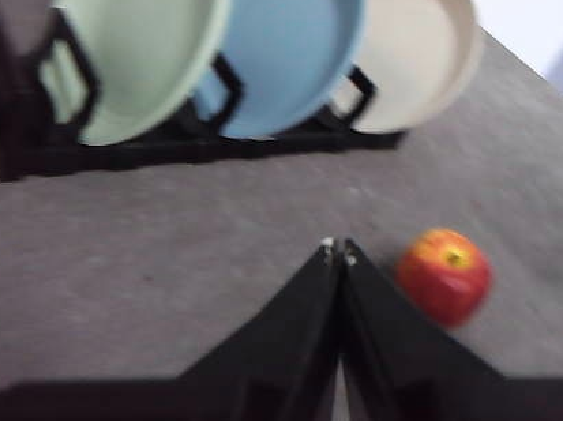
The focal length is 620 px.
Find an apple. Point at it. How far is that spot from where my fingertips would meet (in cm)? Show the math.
Where the fingertips would meet: pixel (338, 260), depth ≈ 13.3 cm
Apple: pixel (445, 275), depth ≈ 45.9 cm
Forward = object depth − fingertip depth = 45.9 − 13.3 = 32.6 cm
Right of the fingertips ≈ 7.9 cm
Down from the fingertips ≈ 7.7 cm
Total distance = √(forward² + right² + down²) = √(32.6² + 7.9² + 7.7²) = 34.4 cm
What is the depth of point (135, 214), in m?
0.457
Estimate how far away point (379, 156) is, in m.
0.663
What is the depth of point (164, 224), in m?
0.462
